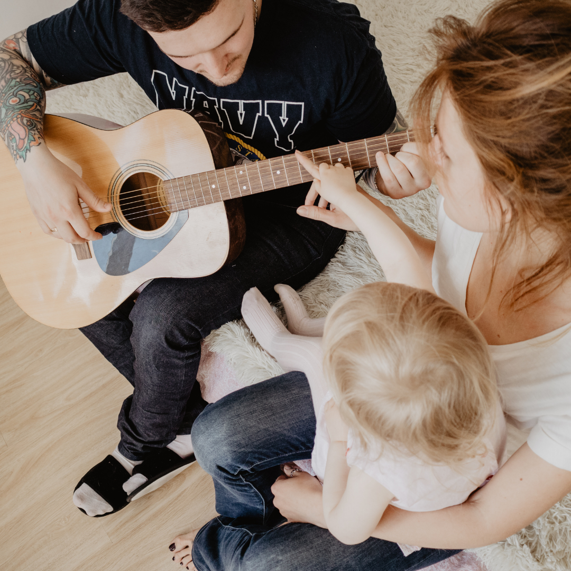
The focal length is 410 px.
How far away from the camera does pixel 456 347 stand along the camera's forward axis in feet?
1.75

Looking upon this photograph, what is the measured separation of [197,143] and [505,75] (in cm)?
65

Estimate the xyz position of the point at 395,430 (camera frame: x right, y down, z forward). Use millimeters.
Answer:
(145, 192, 542)

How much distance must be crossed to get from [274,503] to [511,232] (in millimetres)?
768

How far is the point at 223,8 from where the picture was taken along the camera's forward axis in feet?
2.27

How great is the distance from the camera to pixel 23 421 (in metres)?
1.33

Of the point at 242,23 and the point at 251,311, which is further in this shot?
the point at 251,311

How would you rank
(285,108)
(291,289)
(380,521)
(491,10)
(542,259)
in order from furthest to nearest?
(291,289) > (285,108) > (380,521) > (542,259) > (491,10)

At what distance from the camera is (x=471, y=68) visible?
45 cm

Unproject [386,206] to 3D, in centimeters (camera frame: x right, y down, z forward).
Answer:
(22, -17, 90)

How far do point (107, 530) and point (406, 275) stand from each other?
3.87 ft

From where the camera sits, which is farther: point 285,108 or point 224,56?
point 285,108

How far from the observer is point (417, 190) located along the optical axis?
85 cm

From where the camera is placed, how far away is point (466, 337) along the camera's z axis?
55cm

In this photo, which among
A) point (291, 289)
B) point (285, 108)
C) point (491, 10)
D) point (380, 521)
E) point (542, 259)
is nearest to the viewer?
point (491, 10)

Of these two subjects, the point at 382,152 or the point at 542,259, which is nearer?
the point at 542,259

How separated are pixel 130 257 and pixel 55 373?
2.28 feet

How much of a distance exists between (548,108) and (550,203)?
0.11 m

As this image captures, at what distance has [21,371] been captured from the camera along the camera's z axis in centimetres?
138

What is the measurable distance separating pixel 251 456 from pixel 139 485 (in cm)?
45

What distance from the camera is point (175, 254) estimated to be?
0.95 metres

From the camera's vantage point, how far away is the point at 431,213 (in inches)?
44.0

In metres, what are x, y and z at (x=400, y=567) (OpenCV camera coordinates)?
(0.22, 0.55, 0.80)
